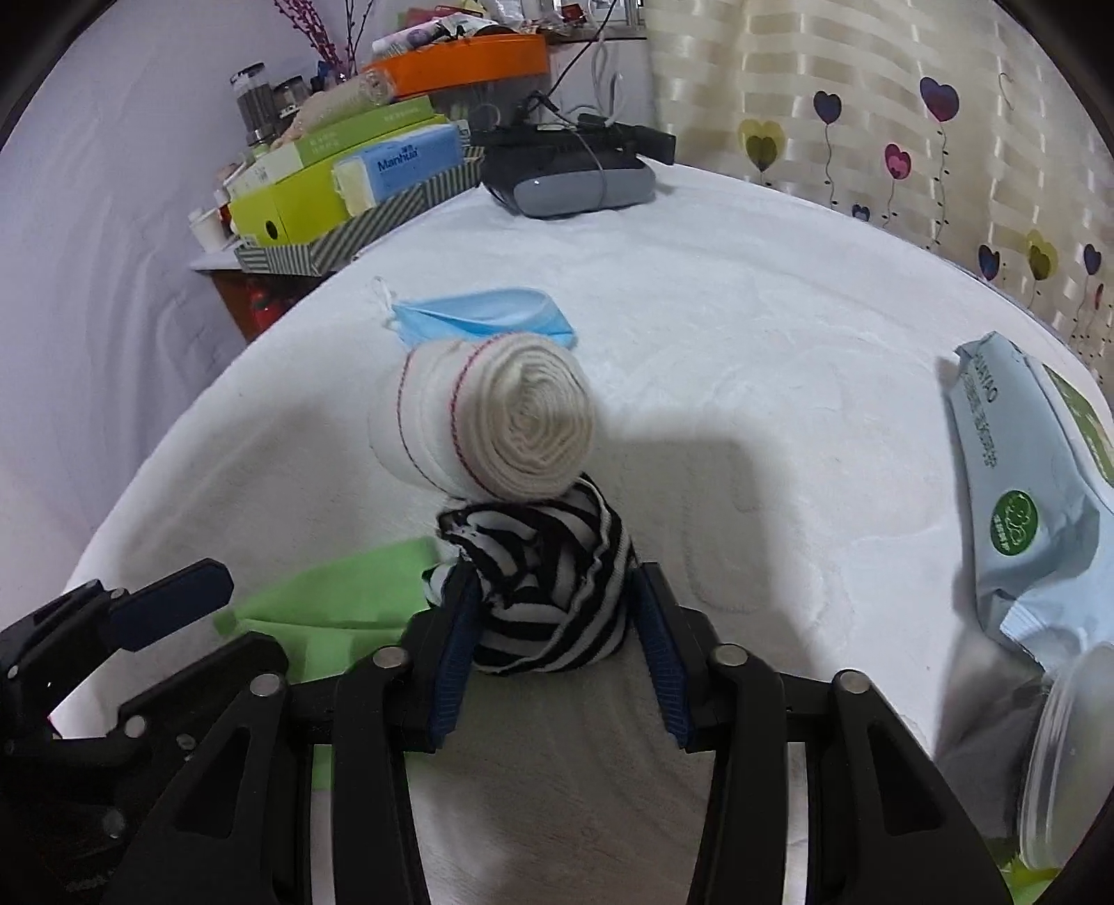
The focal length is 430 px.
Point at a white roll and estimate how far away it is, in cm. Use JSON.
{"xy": [502, 425], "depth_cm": 9.9}
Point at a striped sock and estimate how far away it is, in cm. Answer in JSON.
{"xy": [549, 585], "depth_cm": 10.3}
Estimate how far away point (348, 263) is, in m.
0.343
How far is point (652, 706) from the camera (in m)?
0.105
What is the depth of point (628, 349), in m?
0.192
